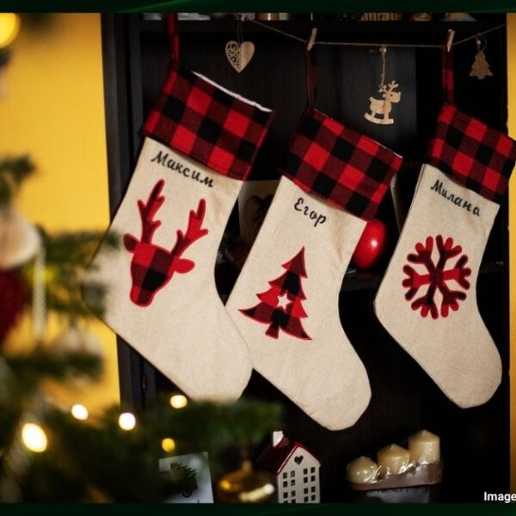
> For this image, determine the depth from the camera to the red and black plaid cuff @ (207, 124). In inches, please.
62 in
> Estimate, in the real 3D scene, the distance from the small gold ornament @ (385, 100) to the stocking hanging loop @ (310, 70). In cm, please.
15 cm
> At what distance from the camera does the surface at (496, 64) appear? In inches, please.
68 in
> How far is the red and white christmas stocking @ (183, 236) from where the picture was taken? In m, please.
1.57 m
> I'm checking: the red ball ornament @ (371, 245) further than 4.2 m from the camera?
No
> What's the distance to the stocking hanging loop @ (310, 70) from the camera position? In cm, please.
163 cm
